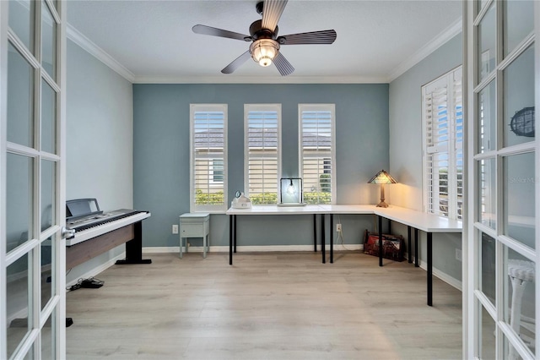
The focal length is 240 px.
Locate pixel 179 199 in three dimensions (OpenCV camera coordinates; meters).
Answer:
(-1.40, 0.29, 3.69)

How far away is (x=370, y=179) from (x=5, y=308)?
148 inches

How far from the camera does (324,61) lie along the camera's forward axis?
3154 millimetres

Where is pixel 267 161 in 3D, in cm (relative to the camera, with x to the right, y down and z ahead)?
(-5, -28, 372)

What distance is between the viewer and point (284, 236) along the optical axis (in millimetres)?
3729

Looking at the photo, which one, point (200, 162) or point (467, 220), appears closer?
point (467, 220)

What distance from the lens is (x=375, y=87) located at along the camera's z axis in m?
3.72

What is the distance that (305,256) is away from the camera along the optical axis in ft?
11.3

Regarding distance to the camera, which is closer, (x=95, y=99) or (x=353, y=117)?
(x=95, y=99)

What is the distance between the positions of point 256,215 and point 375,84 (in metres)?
2.75

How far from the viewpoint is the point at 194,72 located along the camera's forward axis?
3469 mm

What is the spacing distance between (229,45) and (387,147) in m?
2.72

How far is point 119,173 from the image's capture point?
3312mm

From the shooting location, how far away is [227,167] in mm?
3693

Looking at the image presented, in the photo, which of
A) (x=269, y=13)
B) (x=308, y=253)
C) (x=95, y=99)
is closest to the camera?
(x=269, y=13)

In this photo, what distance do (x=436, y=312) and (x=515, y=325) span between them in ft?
4.66

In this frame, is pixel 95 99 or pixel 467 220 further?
pixel 95 99

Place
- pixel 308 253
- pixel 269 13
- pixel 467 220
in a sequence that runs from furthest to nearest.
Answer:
pixel 308 253 → pixel 269 13 → pixel 467 220

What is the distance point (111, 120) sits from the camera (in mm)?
3148

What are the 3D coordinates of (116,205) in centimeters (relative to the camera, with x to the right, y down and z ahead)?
(-207, 35, 322)

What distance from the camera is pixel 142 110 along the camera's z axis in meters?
3.65

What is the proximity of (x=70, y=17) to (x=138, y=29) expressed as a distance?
58cm

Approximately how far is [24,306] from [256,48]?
2094mm
